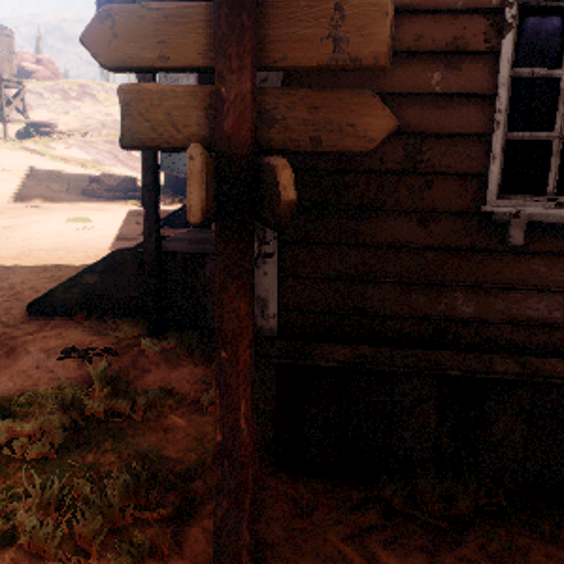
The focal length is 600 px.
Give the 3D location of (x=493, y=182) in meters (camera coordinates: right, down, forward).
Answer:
(1.18, -0.55, 3.36)

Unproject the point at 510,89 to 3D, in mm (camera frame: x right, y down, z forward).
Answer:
(1258, -1054, 3324)

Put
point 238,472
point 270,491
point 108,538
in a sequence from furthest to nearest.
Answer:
point 270,491, point 108,538, point 238,472

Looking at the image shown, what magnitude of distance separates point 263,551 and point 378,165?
2244 millimetres

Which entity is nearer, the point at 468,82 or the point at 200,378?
the point at 468,82

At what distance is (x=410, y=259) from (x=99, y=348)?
4.23 metres

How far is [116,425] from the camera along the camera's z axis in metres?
4.75

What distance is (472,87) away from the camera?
10.9ft

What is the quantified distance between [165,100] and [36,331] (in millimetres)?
5412

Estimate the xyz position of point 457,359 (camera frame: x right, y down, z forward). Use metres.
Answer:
(1.04, 0.46, 3.55)

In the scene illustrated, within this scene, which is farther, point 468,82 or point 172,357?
point 172,357

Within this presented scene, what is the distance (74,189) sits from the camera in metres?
27.3

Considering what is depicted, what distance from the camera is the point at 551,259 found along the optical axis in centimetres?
345

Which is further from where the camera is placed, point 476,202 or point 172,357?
point 172,357

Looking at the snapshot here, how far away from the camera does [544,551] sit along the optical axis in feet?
10.7

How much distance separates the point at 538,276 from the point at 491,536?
151 centimetres

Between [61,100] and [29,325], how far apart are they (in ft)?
159

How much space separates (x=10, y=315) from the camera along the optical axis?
306 inches

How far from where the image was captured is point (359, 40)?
7.97 feet

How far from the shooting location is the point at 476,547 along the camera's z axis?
129 inches

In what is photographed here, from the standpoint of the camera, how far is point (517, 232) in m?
3.41

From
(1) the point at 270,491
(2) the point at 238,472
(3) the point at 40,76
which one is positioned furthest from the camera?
(3) the point at 40,76

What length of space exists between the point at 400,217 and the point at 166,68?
5.20ft
